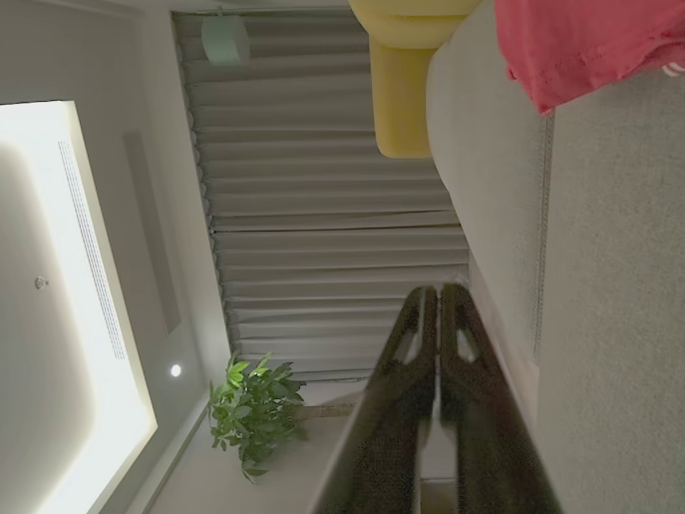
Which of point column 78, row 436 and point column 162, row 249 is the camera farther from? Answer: Point column 162, row 249 is farther.
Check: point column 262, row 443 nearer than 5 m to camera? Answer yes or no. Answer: yes
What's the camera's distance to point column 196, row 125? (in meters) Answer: It's about 3.82 m away.
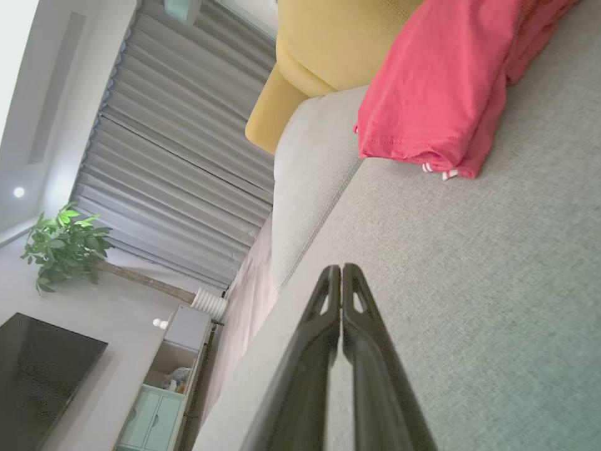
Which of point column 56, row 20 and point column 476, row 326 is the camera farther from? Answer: Point column 56, row 20 is farther.
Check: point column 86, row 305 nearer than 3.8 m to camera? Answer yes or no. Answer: yes
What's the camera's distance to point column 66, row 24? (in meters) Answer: It's about 2.89 m away.
